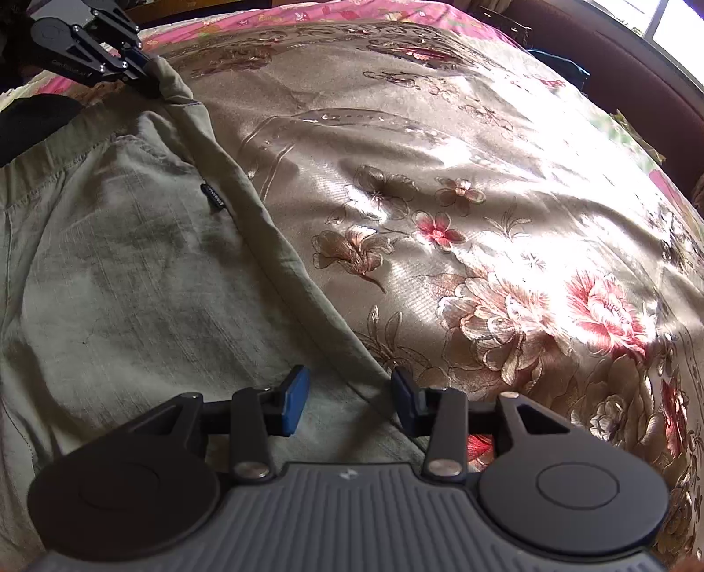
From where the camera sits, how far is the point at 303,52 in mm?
334

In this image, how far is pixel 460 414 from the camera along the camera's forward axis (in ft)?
0.26

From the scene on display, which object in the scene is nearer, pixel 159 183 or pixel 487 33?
pixel 159 183

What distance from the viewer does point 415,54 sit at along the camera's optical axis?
396 mm

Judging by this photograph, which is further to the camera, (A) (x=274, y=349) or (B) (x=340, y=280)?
(B) (x=340, y=280)

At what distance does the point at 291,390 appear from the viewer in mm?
100

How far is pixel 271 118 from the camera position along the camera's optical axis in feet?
0.78

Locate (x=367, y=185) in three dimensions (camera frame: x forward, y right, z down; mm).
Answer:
(237, 14, -85)

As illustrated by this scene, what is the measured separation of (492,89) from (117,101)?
479mm

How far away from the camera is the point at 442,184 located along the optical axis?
25.0cm

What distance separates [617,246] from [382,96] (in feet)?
0.97

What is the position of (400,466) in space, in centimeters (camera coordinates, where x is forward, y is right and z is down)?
(5.6, 1.0, 3.2)

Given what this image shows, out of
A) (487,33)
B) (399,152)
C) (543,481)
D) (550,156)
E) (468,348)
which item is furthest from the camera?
(487,33)

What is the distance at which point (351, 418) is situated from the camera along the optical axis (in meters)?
0.13

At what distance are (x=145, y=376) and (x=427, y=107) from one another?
35.2 cm

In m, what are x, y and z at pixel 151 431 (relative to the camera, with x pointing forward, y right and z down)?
(0.067, -0.050, 0.034)

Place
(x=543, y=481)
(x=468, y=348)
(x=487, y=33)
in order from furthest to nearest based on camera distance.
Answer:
1. (x=487, y=33)
2. (x=468, y=348)
3. (x=543, y=481)

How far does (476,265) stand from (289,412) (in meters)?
0.17

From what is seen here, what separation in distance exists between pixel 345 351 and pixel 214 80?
0.32 m

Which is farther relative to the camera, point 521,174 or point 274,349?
point 521,174

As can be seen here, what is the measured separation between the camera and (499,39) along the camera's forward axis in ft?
2.25

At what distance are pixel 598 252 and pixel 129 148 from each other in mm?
388

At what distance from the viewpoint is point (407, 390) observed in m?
0.10
